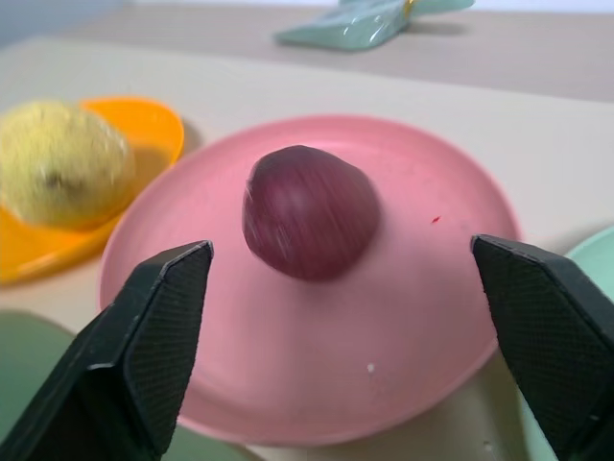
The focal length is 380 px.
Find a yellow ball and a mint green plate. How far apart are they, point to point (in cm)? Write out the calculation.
Yellow ball: at (67, 163), depth ≈ 19.8 cm
Mint green plate: at (593, 254), depth ≈ 15.7 cm
Offset in the image plane ≈ 25.0 cm
Depth offset = 19.8 - 15.7 = 4.1 cm
Straight-line distance = √(offset in the image plane² + depth offset²) = √(25.0² + 4.1²) = 25.3 cm
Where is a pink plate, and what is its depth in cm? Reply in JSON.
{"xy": [305, 364], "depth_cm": 14.8}
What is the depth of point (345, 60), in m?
0.370
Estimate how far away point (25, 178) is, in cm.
19.8
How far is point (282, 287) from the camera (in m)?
0.176
